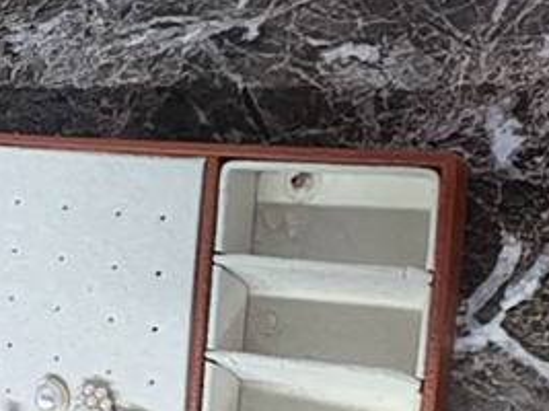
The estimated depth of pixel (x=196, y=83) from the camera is 8.0 inches.
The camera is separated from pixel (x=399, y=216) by 6.9 inches.
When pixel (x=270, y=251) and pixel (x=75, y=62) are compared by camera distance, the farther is pixel (x=75, y=62).
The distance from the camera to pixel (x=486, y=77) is 6.7 inches.
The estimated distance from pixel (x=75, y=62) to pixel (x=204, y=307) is 3.9 inches.
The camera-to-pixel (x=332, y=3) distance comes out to 7.4 inches.
